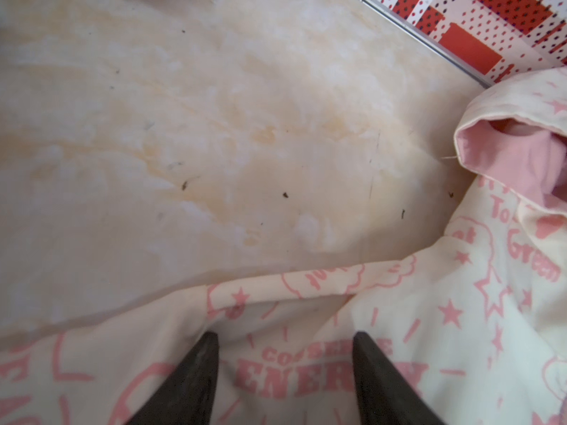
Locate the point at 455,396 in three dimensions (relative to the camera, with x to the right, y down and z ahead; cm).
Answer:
(6.6, 6.6, 9.2)

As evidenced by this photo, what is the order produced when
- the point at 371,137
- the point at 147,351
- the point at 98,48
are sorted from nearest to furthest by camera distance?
the point at 147,351 → the point at 98,48 → the point at 371,137

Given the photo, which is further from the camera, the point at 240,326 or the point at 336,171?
the point at 336,171

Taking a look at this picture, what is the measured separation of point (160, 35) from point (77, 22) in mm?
39

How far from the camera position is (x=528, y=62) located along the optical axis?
0.844 feet

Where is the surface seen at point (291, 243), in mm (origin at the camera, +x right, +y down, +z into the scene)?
(4, 15, 124)

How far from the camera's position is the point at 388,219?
0.485 ft

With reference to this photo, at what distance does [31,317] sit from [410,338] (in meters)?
0.143

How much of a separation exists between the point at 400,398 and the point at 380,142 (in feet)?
0.464

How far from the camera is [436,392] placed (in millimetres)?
91

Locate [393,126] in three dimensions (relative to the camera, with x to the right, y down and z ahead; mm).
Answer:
(80, -58, 173)

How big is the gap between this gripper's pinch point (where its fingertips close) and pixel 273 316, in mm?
12

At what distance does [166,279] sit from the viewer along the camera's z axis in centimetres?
10.2

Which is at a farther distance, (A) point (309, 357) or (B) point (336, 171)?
(B) point (336, 171)

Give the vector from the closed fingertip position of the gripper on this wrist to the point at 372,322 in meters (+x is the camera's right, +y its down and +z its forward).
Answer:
(0.036, -0.008, 0.002)

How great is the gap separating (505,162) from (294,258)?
13.3 cm

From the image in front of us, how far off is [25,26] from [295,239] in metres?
0.164

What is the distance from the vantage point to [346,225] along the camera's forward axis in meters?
0.138

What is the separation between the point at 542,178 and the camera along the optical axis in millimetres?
136

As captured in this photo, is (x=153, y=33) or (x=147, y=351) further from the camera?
(x=153, y=33)

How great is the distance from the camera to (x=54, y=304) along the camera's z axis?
8.9 cm

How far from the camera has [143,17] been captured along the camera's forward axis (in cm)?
13.6

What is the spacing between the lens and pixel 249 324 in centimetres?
10.2

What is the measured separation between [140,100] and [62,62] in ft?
0.125

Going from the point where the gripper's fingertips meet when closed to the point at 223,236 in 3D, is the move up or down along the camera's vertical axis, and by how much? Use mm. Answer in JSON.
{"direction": "up", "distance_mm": 39}

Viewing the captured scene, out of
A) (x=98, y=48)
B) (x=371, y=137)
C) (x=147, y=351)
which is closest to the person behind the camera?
(x=147, y=351)

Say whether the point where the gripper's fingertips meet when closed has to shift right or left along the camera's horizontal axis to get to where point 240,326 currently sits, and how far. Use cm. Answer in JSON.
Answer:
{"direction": "left", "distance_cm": 1.8}
